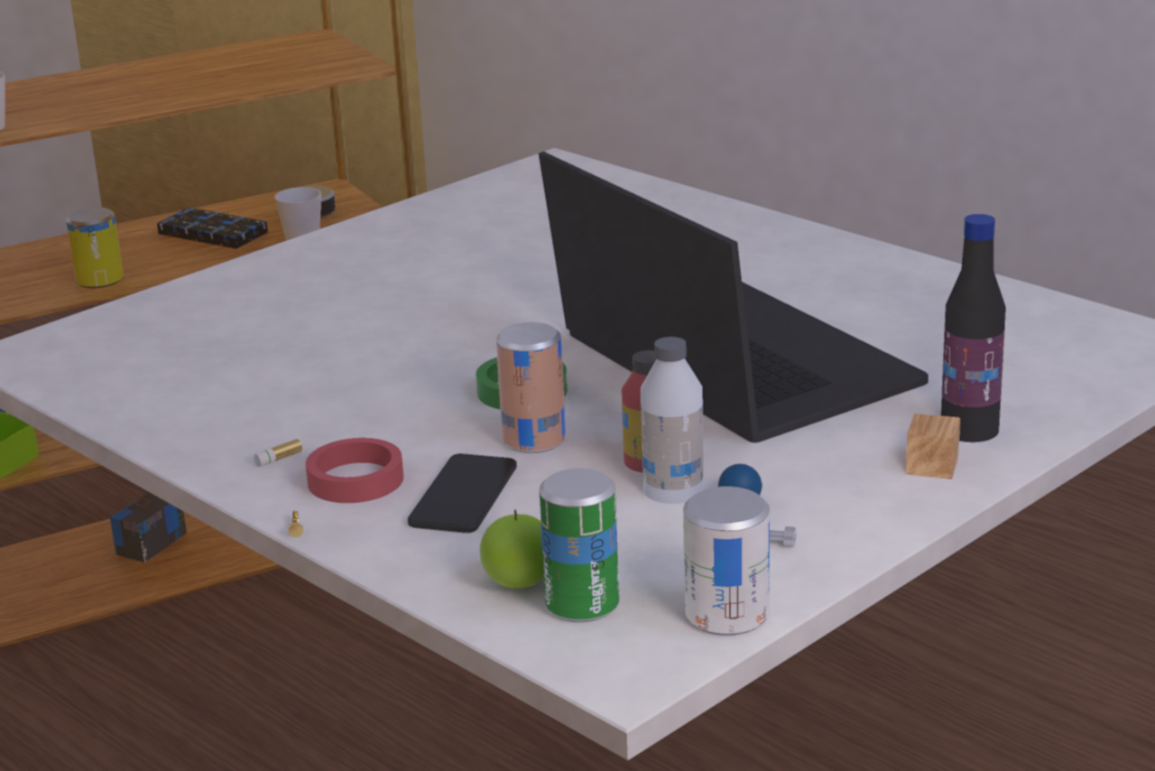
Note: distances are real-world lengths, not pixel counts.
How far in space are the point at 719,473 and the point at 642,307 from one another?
23.7 centimetres

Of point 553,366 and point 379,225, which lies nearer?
point 553,366

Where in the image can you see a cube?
[932, 446]

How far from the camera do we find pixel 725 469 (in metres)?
1.898

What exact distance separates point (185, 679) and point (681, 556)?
145.8 cm

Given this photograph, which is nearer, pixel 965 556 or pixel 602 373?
pixel 602 373

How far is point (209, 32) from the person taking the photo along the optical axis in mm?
3726

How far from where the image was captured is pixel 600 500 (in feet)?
5.518

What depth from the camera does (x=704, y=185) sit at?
4.168 m

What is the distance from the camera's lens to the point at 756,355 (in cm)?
219.4

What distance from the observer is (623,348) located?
2.188 m

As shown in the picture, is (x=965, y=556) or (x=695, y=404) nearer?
(x=695, y=404)

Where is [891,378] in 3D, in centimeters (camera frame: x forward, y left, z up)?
(212.6, -33.9, 0.7)

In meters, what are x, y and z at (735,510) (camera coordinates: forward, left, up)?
(1.674, -0.134, -0.106)

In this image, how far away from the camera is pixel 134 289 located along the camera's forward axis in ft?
10.067

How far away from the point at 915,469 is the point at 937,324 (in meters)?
0.378

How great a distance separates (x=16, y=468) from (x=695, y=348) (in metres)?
1.487

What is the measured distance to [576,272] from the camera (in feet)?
7.280
